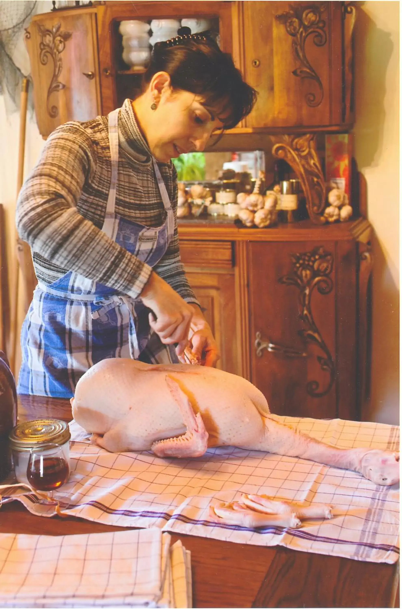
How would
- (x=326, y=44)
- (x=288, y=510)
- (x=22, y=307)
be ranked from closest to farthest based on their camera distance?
(x=288, y=510) < (x=326, y=44) < (x=22, y=307)

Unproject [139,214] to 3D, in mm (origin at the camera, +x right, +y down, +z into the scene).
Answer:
(-139, -203, 1388)

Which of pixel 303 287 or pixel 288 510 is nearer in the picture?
pixel 288 510

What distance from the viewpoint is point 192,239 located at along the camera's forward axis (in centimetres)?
226

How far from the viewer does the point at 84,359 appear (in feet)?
4.69

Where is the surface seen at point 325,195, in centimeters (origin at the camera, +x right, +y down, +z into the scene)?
(46, -40, 224)

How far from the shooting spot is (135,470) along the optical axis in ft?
3.44

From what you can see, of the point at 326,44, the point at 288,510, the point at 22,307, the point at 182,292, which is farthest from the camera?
the point at 22,307

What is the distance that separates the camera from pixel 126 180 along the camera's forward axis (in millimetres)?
1333

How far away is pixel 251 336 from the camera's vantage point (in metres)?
2.26

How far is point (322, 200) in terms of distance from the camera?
2227 mm

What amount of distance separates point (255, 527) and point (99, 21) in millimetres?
1986

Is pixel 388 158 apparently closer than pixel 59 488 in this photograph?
No

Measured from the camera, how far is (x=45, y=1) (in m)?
2.61

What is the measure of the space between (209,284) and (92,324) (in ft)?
3.03

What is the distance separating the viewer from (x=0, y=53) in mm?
2742

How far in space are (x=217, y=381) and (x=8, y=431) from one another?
1.22ft

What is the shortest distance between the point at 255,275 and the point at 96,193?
3.32ft

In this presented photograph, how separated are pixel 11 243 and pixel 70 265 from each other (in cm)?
190

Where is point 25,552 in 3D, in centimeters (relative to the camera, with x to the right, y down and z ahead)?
(-23, 33, 81)

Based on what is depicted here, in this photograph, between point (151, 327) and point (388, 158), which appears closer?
point (151, 327)

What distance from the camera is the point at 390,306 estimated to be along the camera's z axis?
231 centimetres

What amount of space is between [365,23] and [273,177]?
64cm
